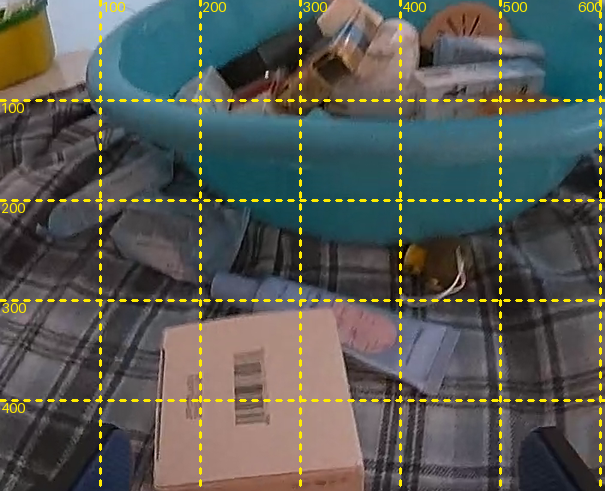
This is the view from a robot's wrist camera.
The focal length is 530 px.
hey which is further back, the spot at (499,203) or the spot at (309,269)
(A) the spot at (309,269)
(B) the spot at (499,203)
A
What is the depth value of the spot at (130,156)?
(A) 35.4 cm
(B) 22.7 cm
A
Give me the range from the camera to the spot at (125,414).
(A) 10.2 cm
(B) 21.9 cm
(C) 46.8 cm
B
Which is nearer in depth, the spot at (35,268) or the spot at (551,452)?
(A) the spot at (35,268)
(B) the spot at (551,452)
B
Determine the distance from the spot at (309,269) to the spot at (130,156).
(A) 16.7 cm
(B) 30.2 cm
A
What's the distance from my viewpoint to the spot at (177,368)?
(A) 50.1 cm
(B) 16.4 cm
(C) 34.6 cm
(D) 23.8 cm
B
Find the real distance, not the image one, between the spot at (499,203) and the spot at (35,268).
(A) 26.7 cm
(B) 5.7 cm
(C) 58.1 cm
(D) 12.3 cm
A
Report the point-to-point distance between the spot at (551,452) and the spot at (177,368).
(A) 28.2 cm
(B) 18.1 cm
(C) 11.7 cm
C
